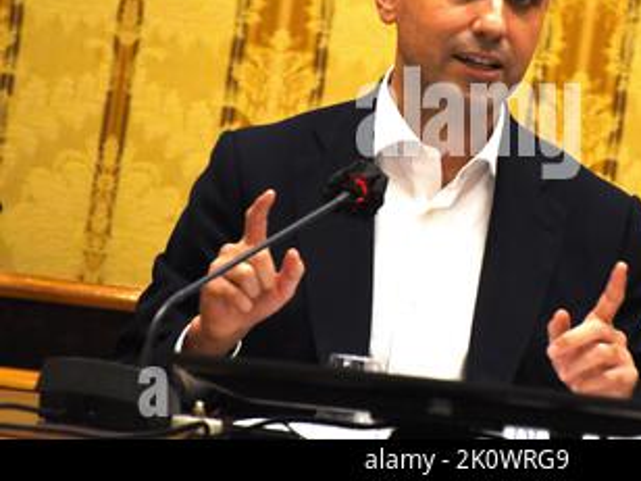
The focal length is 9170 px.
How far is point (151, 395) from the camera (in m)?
7.133
